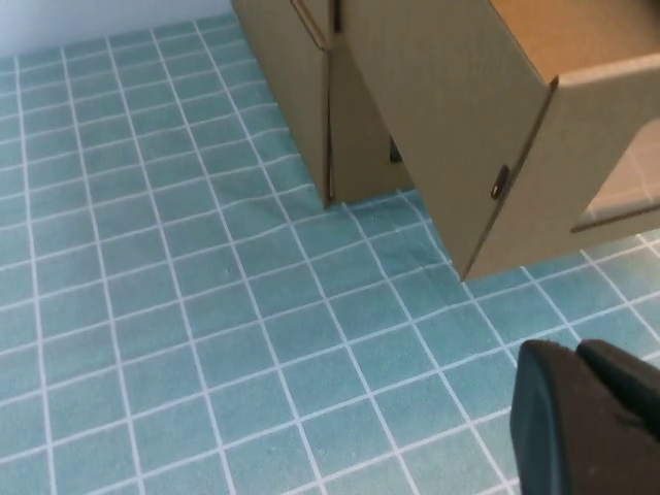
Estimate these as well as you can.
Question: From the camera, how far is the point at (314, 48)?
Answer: 40.1 centimeters

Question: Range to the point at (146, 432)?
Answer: 38.0 centimeters

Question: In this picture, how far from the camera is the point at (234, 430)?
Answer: 37.9 centimeters

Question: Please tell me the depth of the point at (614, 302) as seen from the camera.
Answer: 43.0 centimeters

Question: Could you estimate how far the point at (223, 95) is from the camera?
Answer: 60.7 centimeters

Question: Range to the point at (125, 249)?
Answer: 48.0 centimeters

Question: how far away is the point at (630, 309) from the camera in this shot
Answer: 42.6 centimeters

